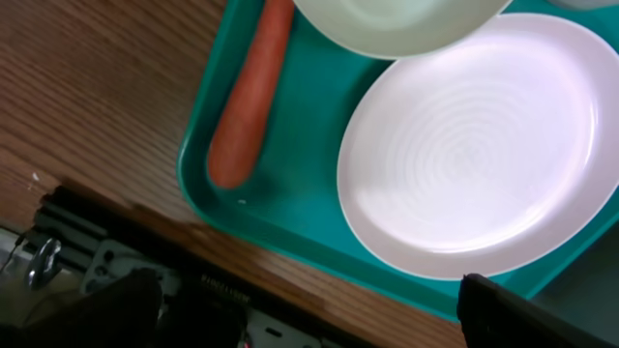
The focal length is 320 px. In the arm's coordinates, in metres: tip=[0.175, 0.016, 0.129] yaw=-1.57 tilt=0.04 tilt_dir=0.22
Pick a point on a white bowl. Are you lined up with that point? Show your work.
White bowl: pixel (390, 29)
Where the gripper would land: (311, 143)
Error right in the picture: about 0.042 m
Error up in the picture: about 0.074 m
Picture right, in the arm's axes = (cos(yaw), sin(yaw)) = (cos(-1.57), sin(-1.57)) = (0.001, -1.000)
Picture up, in the arm's axes = (-sin(yaw), cos(yaw)) = (1.000, 0.001)
Move = error right * picture right + error up * picture up = 0.042 * (0.001, -1.000) + 0.074 * (1.000, 0.001) = (0.074, -0.042) m
Goal = tip + move = (0.175, 0.016) + (0.074, -0.042) = (0.249, -0.026) m
Distance to move = sqrt(0.074^2 + (-0.042)^2) = 0.085 m
Lined up (within 0.02 m)? 0.085 >= 0.02, so no
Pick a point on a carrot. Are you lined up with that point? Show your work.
Carrot: pixel (242, 127)
Where the gripper would land: (311, 143)
Error right in the picture: about -0.043 m
Error up in the picture: about 0.017 m
Picture right, in the arm's axes = (cos(yaw), sin(yaw)) = (cos(-1.57), sin(-1.57)) = (0.001, -1.000)
Picture up, in the arm's axes = (-sin(yaw), cos(yaw)) = (1.000, 0.001)
Move = error right * picture right + error up * picture up = -0.043 * (0.001, -1.000) + 0.017 * (1.000, 0.001) = (0.017, 0.043) m
Goal = tip + move = (0.175, 0.016) + (0.017, 0.043) = (0.192, 0.059) m
Distance to move = sqrt(0.017^2 + 0.043^2) = 0.046 m
Lined up (within 0.02 m)? 0.046 >= 0.02, so no
